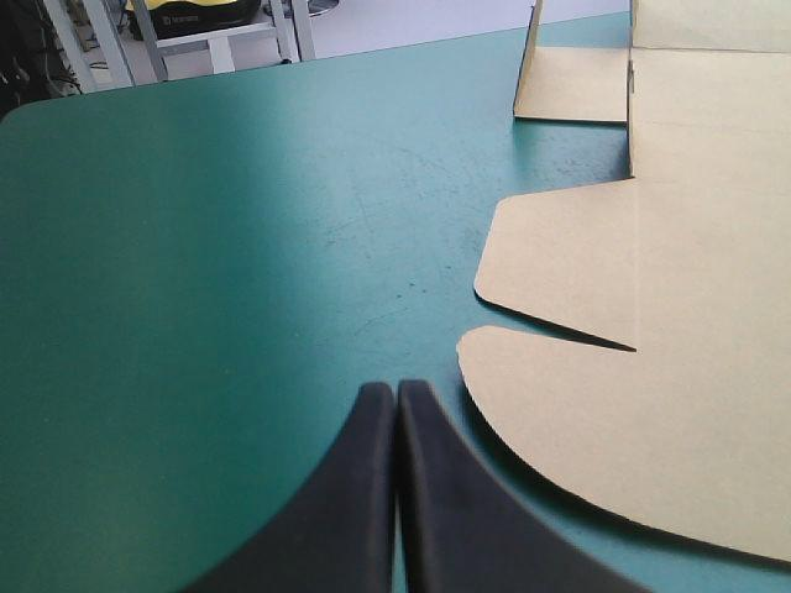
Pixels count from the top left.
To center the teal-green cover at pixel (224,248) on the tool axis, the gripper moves 4.9 inches left and 3.1 inches down.
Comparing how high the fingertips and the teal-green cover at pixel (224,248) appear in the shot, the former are lower.
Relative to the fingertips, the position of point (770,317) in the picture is higher.
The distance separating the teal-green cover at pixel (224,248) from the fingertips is 14.4 inches.
